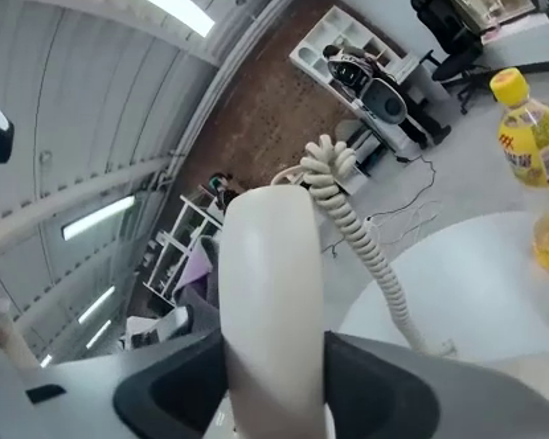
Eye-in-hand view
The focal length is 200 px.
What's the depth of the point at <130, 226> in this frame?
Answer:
~11.9ft
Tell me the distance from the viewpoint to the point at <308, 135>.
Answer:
~10.2ft
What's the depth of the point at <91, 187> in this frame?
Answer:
~6.9ft
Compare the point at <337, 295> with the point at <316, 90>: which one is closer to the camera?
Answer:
the point at <337, 295>
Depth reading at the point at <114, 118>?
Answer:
~6.2ft
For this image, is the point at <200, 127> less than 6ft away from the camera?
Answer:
nope
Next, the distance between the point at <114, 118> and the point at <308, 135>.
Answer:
~9.0ft
